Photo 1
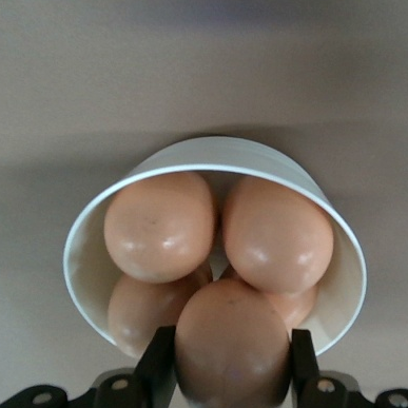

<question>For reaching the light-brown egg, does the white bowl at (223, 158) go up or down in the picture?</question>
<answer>down</answer>
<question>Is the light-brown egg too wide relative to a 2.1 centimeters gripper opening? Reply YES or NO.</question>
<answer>YES</answer>
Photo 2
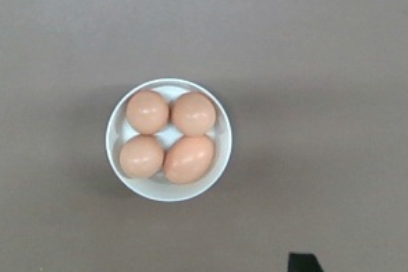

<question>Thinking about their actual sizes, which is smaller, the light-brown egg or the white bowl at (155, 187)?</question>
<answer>light-brown egg</answer>
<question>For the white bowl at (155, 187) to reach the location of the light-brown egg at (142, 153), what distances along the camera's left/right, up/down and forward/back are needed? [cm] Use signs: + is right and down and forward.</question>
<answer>[-1.1, -3.7, -1.8]</answer>
